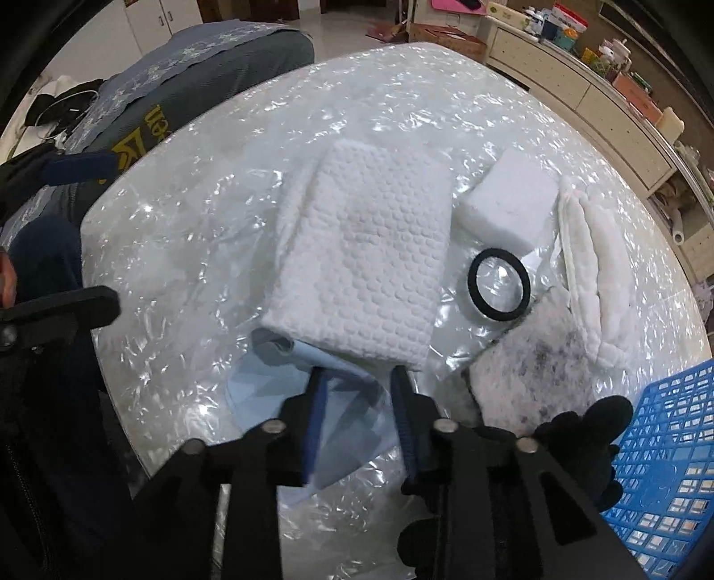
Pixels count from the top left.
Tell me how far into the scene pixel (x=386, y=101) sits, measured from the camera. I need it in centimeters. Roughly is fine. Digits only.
20
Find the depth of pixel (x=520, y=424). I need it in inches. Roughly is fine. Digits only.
5
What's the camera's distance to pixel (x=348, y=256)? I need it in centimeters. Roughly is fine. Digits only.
11
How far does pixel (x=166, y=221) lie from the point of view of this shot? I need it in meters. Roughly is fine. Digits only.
0.16
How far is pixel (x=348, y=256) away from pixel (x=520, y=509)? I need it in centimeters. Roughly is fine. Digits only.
11
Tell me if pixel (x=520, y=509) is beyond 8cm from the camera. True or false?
false
